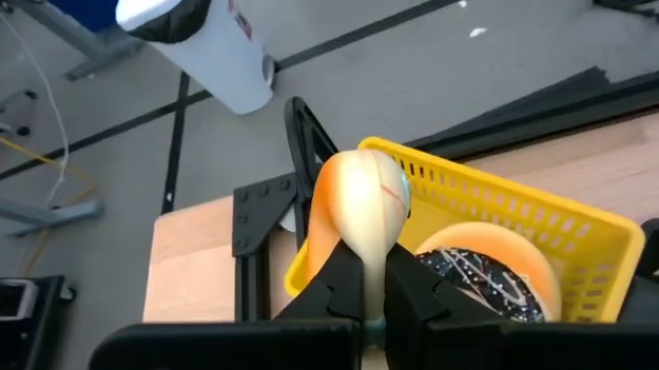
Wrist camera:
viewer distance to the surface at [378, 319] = 8.6 cm
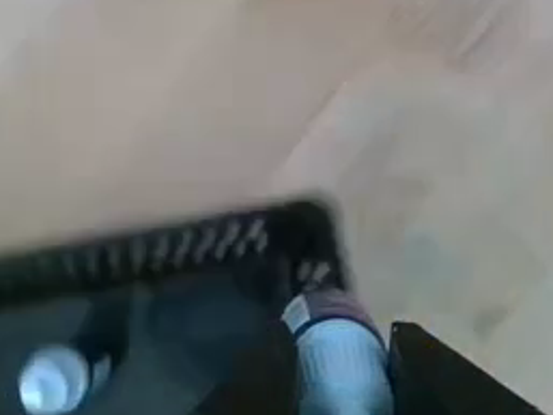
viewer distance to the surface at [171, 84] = 25.1 cm
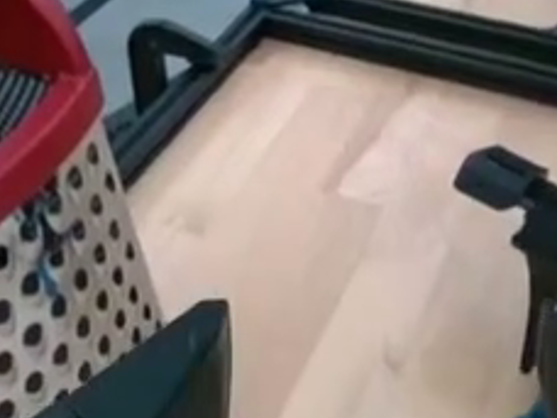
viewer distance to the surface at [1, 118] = 29.6 cm
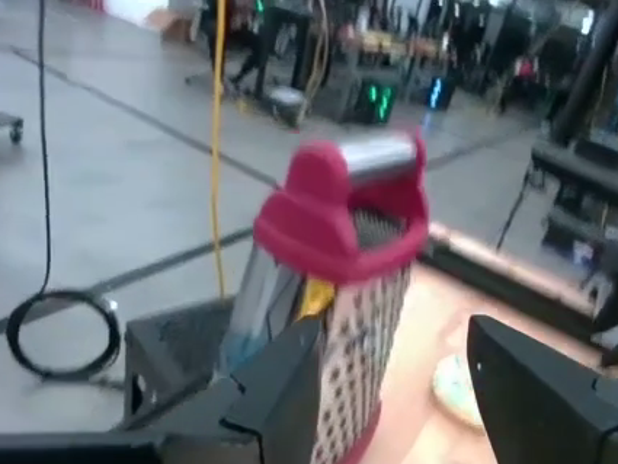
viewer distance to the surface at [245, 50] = 483.0 cm
